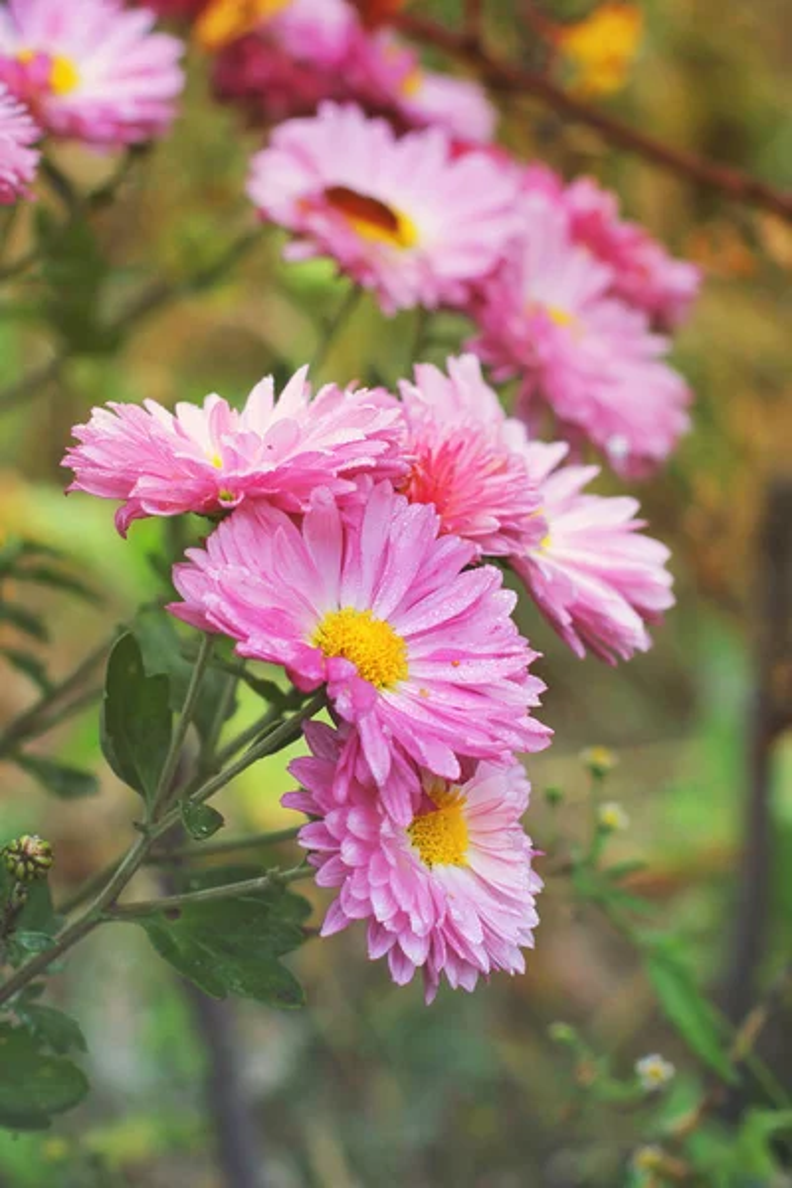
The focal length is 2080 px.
What distance separates the yellow disc floret at (x=365, y=644) from the spot at pixel (x=414, y=882)? Measure in centimeters.
3.7
Is it more than 52 cm from the camera to the yellow disc floret at (x=365, y=644)?
Nope.
how far away is the green leaf at (x=135, y=717) from the camera in this shot
Measure in centimeters.
33.9
The spot at pixel (x=428, y=688) is how far from the camera? Measure in centimeters.
31.0
The spot at pixel (x=414, y=882) — depth? Measure in centimeters.
30.4
